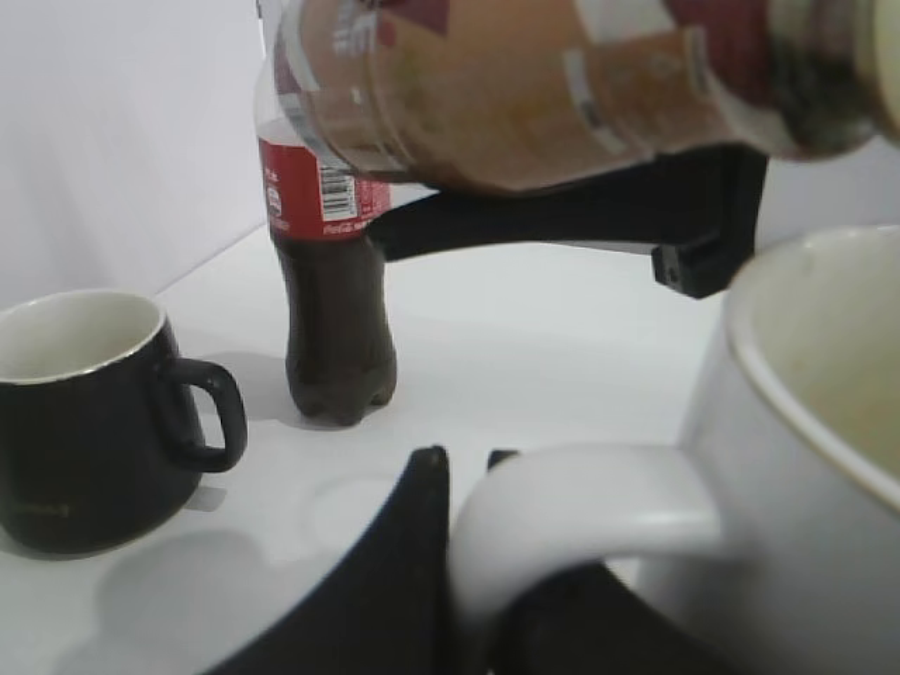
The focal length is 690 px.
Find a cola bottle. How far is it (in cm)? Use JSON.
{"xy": [342, 359], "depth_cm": 37.3}
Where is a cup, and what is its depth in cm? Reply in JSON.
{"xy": [761, 523], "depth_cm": 7.4}
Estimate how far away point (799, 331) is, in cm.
10.7
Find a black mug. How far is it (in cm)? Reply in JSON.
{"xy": [104, 456], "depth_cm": 29.1}
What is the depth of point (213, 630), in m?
0.271
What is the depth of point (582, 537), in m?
0.072
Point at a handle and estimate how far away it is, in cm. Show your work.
Pixel: (554, 512)
Edge pixels: (450, 588), (693, 470)
Span in pixels = √((693 - 450)² + (588 - 470)²) = 270 px
Physical span ≈ 3.1 cm
Distance from the camera = focal length · physical span / span in pixels = 690 · 3.1 / 270 = 7.9 cm
